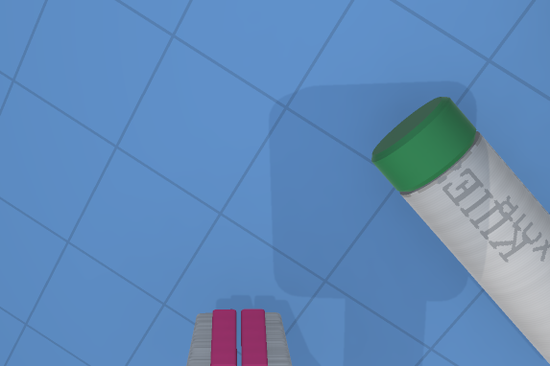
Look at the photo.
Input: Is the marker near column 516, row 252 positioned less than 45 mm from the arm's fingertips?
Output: no
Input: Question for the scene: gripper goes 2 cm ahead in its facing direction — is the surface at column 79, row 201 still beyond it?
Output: yes
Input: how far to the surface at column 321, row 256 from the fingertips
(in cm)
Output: 2.8 cm from the fingertips.
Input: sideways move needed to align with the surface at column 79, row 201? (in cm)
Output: About 3.9 cm to the left, I think.
